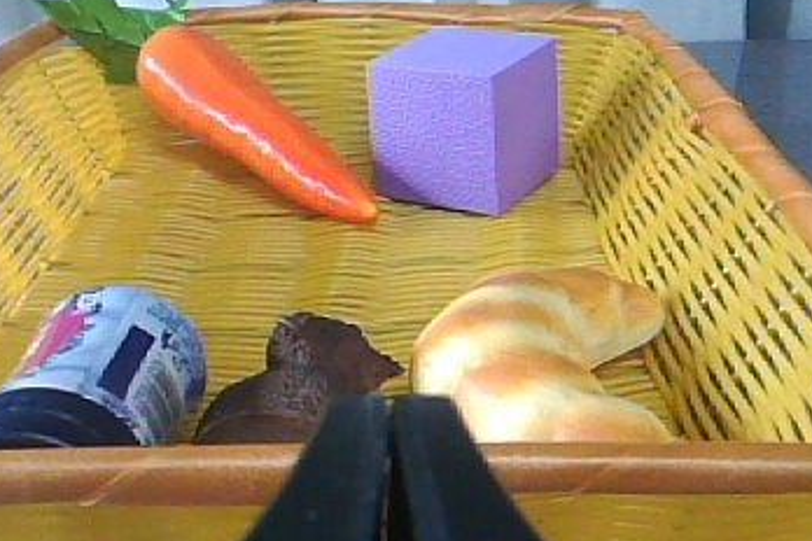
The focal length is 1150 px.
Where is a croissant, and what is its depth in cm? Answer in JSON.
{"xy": [516, 343], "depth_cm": 29.5}
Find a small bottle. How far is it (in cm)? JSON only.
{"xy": [110, 371], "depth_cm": 26.9}
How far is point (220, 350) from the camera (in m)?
0.376
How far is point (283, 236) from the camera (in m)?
0.456
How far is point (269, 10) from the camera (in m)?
0.558
